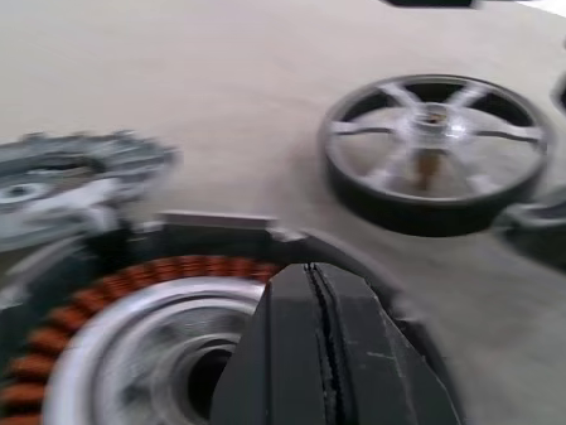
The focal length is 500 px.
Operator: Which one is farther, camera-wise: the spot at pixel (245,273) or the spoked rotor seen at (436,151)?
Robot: the spoked rotor seen at (436,151)
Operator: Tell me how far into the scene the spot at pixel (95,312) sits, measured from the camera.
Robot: 11.1 centimeters
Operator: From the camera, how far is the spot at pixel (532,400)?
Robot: 12.8 centimeters
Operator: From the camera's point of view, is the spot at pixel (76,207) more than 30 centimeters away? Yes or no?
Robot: no
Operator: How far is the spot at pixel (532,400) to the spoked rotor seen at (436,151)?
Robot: 8.3 centimeters
